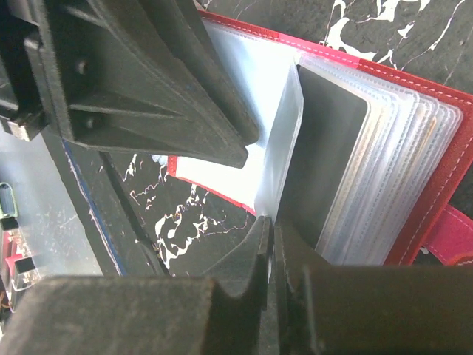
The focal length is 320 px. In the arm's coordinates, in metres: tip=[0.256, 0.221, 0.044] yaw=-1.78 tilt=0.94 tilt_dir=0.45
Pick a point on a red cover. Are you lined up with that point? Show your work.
Red cover: pixel (455, 233)
Going straight down, the gripper lands at: (311, 207)
Error right in the image: about 0.074 m
Error up in the image: about 0.008 m (measured parallel to the ground, though from here the point appears below the landing spot)
Image right, in the arm's axes = (cos(yaw), sin(yaw)) = (cos(-1.78), sin(-1.78)) = (-0.208, -0.978)
Image up, in the arm's axes = (-sin(yaw), cos(yaw)) = (0.978, -0.208)
Move = error right * image right + error up * image up = 0.074 * (-0.208, -0.978) + 0.008 * (0.978, -0.208) = (-0.008, -0.074) m
Target = tip + move = (0.256, 0.221) + (-0.008, -0.074) = (0.248, 0.147) m
Length of the move = sqrt((-0.008)^2 + (-0.074)^2) = 0.074 m
Lined up (within 0.02 m)? 0.074 >= 0.02, so no
